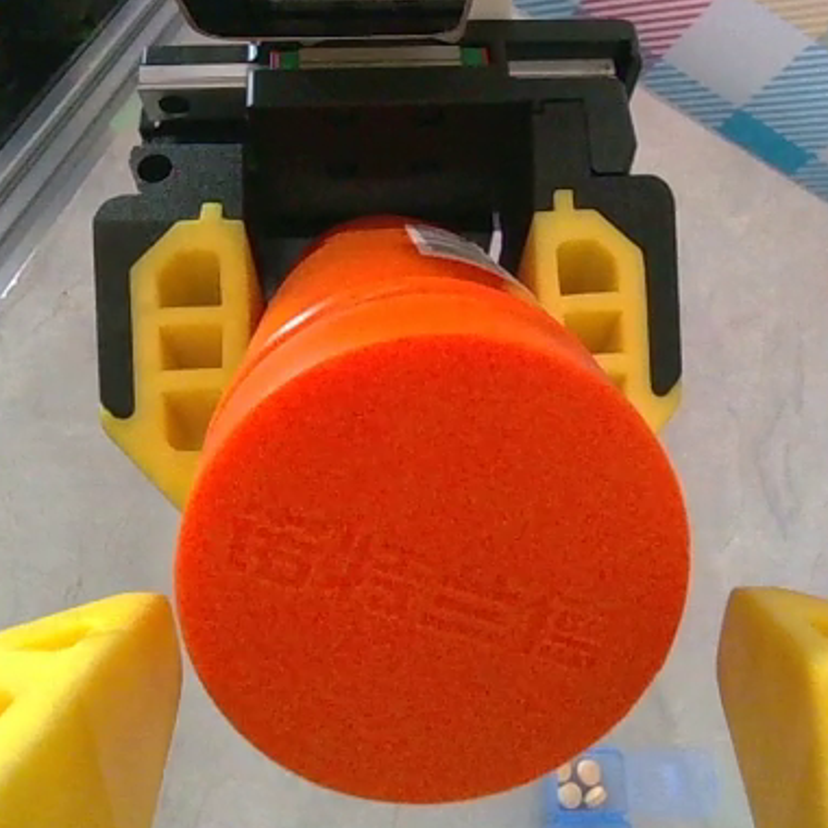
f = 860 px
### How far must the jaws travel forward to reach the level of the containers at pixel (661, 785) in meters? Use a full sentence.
The fingertips would draw level with the containers at pixel (661, 785) after a forward move of 0.212 m.

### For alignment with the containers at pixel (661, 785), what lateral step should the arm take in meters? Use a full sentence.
The arm's lateral step to align the jaws with the containers at pixel (661, 785) is 0.112 m right.

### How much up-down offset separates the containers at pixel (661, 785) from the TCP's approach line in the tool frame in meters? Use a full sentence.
The vertical component of the containers at pixel (661, 785)'s offset from the gripper axis, in the wrist image, is 0.326 m down.

